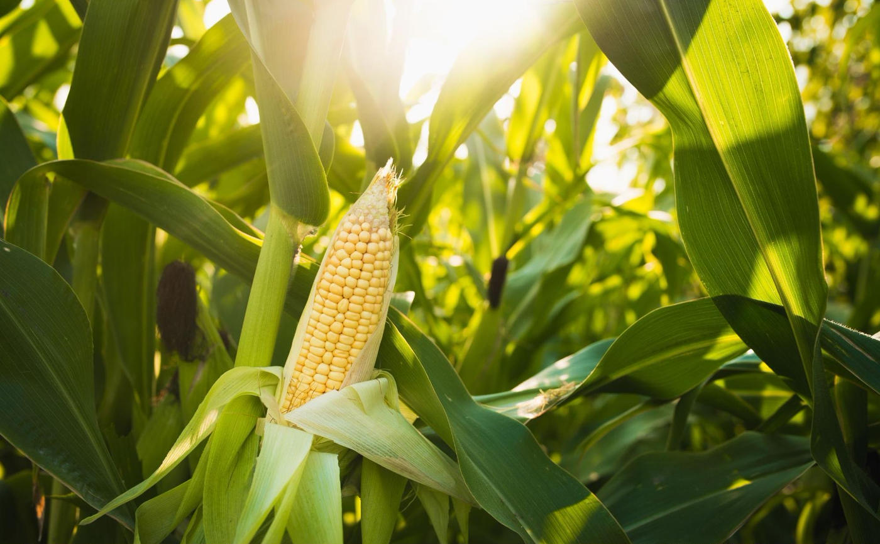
Measured from the camera, the farther of the broad green leaf at (180, 216) and the green husk leaf at (202, 423) is the broad green leaf.
A grasp on the corn cob at (346, 299) requires a jaw opening of about 0.047 m.
The corn cob at (346, 299) is at a depth of 0.419 m.
